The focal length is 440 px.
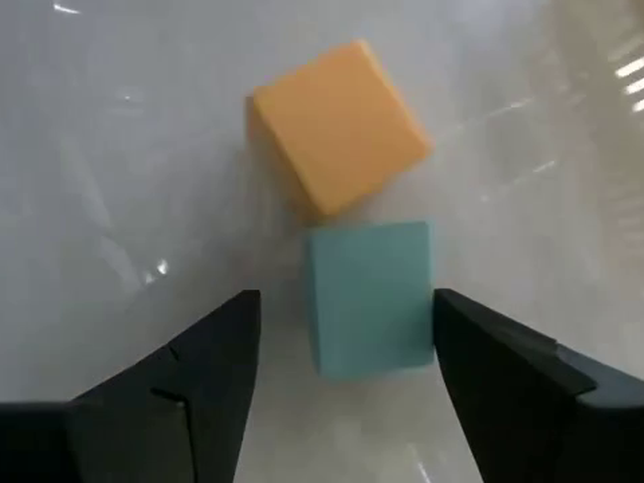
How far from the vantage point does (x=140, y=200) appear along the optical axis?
11.2cm

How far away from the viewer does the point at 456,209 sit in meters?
0.125

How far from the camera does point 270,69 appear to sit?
122 mm

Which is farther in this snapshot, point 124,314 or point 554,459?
point 124,314

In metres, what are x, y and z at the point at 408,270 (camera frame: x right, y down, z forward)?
(0.020, 0.007, 0.101)

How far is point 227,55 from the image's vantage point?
0.120m

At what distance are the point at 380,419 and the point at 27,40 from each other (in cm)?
13.6

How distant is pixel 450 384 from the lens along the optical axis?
0.097m

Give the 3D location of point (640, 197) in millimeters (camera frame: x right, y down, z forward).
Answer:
(98, -13, 135)

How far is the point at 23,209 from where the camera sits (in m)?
0.107

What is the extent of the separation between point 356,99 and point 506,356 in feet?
0.173

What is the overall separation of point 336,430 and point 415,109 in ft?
0.299

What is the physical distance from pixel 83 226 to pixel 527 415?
0.346 feet

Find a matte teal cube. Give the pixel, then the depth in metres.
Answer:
(368, 295), 0.101 metres

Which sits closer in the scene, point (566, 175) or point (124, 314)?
point (124, 314)

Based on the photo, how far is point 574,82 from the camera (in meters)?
0.136

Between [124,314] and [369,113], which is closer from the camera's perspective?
[369,113]

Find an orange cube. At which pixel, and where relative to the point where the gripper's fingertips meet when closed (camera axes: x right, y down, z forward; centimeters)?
(338, 126), offset (-0.6, -3.9, -2.8)

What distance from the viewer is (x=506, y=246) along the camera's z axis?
0.126 m
